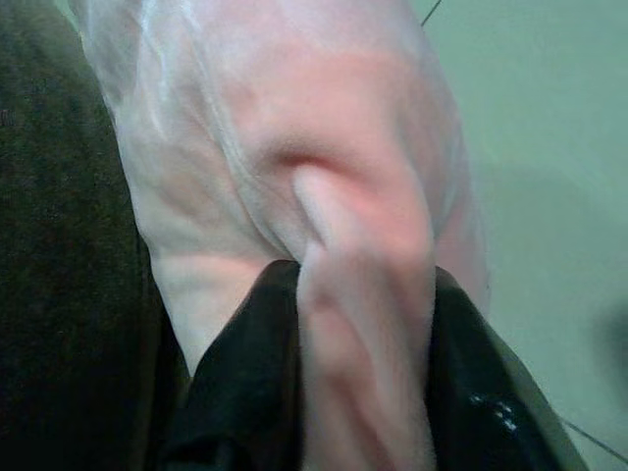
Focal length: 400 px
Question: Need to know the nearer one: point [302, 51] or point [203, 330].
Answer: Point [302, 51]

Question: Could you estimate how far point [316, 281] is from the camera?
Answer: 6.7 cm

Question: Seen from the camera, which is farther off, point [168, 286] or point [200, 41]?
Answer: Point [168, 286]

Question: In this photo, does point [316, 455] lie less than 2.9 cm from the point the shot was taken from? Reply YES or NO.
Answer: NO

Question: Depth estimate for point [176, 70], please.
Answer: 11.0 cm

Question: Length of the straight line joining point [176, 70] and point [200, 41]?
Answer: 1.6 cm

